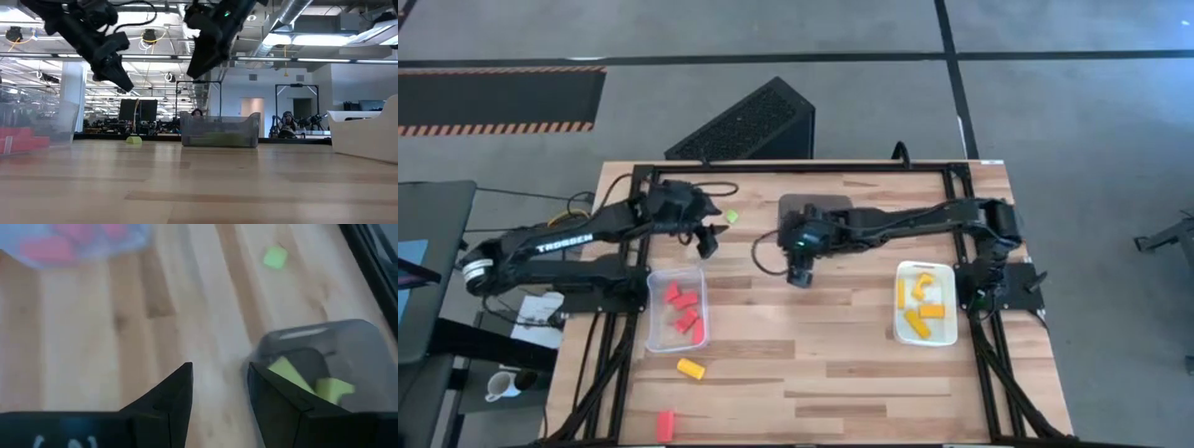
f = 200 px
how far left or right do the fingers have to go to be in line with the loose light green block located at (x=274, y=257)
The side offset from the fingertips to the loose light green block located at (x=274, y=257) works out to 4.2 inches right.
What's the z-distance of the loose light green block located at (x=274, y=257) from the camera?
The loose light green block located at (x=274, y=257) lies at roughly 12.7 inches from the camera.
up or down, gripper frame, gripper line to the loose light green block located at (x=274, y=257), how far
In gripper coordinates, the vertical delta from the gripper's pointing axis to the loose light green block located at (x=274, y=257) is 2.5 inches up.
